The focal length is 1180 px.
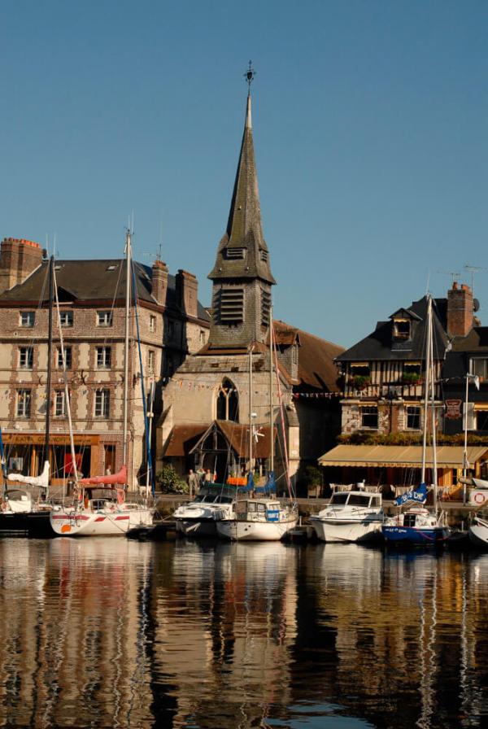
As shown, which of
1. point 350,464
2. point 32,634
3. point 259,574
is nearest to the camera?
point 32,634

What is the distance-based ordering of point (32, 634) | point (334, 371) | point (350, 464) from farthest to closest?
point (334, 371), point (350, 464), point (32, 634)

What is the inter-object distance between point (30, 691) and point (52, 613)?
873 centimetres

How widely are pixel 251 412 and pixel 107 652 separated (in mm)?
36214

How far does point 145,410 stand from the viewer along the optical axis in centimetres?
5856

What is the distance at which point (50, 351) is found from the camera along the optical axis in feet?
194

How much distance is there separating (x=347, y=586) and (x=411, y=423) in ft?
90.5

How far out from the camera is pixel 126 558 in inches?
1715

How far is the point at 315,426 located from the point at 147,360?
10.5 meters

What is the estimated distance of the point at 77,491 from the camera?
5334cm

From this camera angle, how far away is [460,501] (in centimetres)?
5797

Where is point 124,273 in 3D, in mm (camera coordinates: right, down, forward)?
(-6852, -5215, 67688)

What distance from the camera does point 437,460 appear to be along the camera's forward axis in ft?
192

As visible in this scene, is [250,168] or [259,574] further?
[250,168]

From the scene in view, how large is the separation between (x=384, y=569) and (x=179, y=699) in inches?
873

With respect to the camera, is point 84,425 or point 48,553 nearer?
point 48,553

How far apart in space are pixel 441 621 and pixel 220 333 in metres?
38.8

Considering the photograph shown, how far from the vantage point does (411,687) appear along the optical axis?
21344 mm

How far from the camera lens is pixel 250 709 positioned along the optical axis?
19547 millimetres

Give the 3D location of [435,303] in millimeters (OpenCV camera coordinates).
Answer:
(10719, -3437, 65875)

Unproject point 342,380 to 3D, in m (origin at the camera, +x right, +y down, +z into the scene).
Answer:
(5.38, 0.87, 64.62)

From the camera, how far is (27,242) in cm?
6994

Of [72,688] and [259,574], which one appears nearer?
[72,688]
